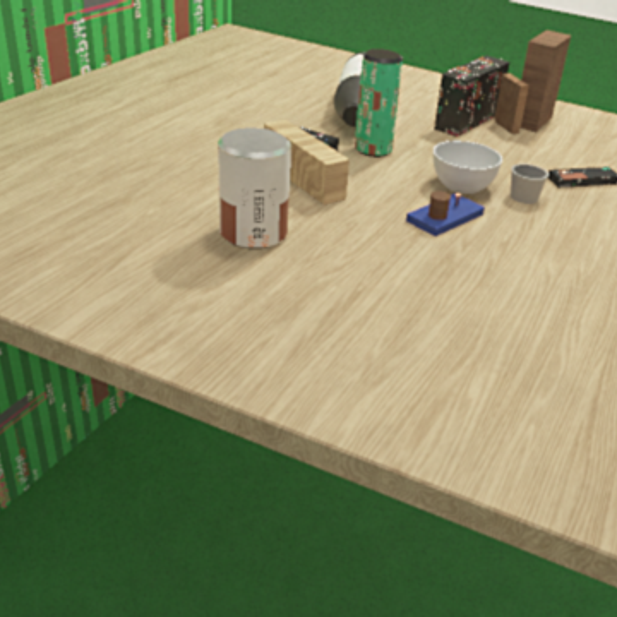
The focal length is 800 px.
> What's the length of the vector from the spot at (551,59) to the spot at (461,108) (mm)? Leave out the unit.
153
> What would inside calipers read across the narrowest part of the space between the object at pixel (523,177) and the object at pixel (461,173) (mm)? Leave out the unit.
14
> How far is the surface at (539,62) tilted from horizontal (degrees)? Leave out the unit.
90
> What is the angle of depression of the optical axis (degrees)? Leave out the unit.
34
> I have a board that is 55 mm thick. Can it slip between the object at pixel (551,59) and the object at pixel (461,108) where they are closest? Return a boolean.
False
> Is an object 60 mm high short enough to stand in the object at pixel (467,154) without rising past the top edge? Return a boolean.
False
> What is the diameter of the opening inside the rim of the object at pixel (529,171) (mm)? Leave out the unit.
42
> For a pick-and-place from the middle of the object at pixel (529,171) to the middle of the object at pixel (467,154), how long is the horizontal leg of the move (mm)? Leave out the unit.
81
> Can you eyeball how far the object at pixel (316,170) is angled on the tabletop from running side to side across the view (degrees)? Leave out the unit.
56
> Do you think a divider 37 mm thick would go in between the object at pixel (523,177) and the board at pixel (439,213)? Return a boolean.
True
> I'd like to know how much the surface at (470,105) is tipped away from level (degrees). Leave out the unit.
89
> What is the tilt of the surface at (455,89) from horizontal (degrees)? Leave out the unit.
90
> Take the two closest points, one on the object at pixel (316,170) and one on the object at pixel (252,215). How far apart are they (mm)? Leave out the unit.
75
